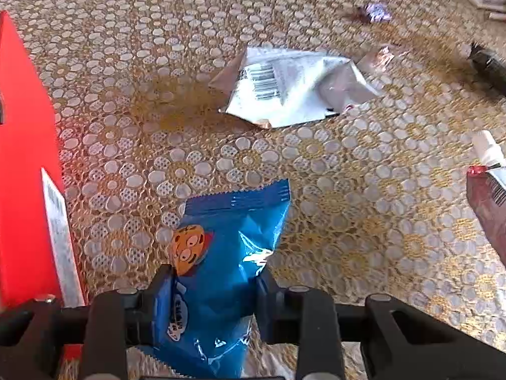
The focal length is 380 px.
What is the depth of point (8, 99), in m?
0.18
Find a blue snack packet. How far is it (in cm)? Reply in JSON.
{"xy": [223, 249], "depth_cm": 13.7}
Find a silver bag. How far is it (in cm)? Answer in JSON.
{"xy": [291, 84], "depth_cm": 25.9}
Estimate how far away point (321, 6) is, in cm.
36.6
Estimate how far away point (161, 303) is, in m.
0.11
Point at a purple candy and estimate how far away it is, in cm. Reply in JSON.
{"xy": [373, 12], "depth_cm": 34.7}
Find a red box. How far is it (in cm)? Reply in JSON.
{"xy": [21, 168], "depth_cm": 17.4}
